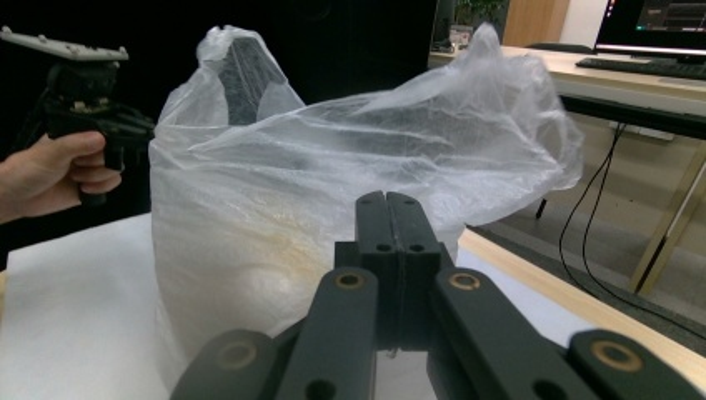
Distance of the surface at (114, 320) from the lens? 393 millimeters
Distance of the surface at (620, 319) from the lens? 415 millimeters
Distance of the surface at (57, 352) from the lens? 359 millimeters
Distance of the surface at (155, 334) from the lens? 377 millimeters
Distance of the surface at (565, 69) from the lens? 1354 millimeters
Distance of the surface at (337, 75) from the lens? 1295 millimeters
